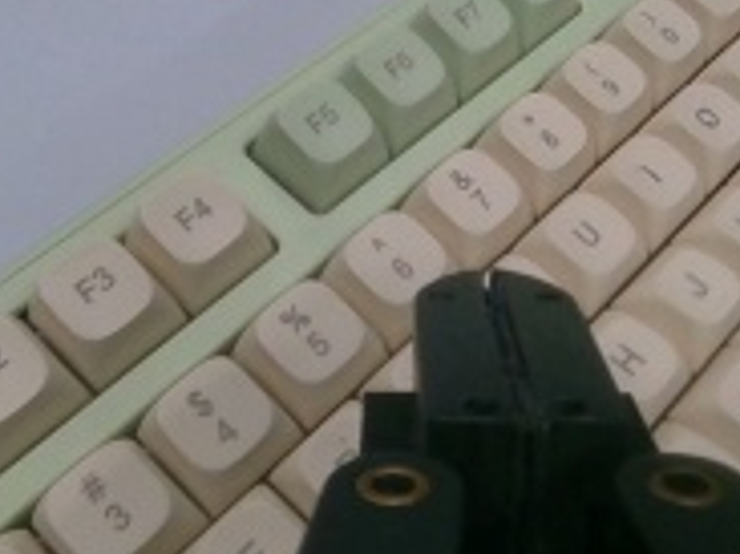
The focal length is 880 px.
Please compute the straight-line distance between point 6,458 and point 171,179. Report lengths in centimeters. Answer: It's about 4.9 cm.
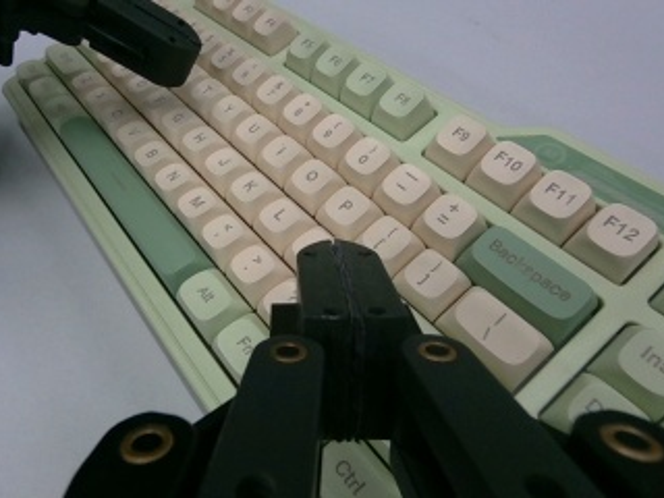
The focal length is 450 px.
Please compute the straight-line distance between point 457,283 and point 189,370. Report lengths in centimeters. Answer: It's about 8.7 cm.
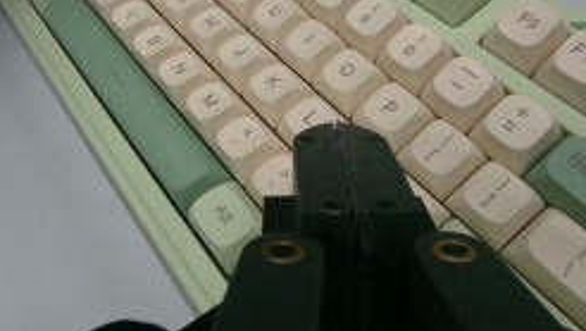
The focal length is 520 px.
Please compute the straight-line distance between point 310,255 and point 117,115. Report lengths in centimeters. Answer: It's about 12.3 cm.
